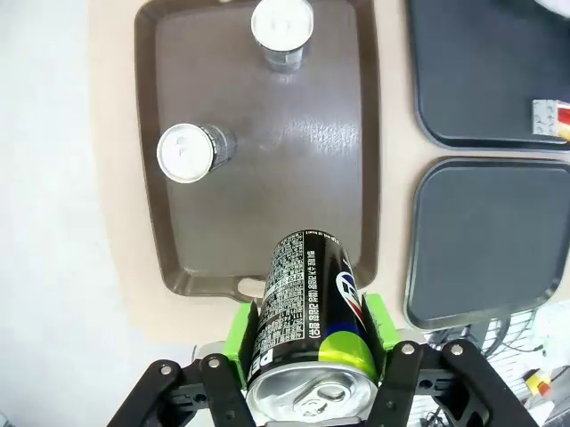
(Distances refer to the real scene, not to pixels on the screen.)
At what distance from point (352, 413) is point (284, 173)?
1.045ft

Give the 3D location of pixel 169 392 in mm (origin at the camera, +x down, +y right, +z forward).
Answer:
(50, -37, 85)

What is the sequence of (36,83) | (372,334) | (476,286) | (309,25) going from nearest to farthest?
(372,334) < (309,25) < (36,83) < (476,286)

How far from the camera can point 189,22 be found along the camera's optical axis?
321mm

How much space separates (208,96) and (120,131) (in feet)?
0.422

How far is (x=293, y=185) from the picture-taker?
395mm

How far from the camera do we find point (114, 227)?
1.354ft

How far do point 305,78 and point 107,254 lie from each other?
1.220 ft

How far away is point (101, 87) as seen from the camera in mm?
345

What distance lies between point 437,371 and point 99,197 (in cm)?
45.2

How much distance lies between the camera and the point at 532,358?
70.8 cm

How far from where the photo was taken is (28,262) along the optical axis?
43.5cm

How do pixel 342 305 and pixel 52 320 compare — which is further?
pixel 52 320

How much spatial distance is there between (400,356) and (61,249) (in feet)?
1.721

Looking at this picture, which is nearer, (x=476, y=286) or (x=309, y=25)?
(x=309, y=25)

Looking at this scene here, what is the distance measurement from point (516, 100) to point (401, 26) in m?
0.197

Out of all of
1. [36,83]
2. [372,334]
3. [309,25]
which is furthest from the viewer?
[36,83]

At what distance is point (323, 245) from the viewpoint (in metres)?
0.153

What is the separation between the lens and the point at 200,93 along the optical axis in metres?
0.353

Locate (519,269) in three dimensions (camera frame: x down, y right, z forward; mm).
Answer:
(68, 387, 447)

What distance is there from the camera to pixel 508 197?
40.3 cm

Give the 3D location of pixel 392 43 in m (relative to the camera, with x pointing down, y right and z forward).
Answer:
(-0.229, 0.123, 0.335)

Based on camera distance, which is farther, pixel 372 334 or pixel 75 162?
pixel 75 162
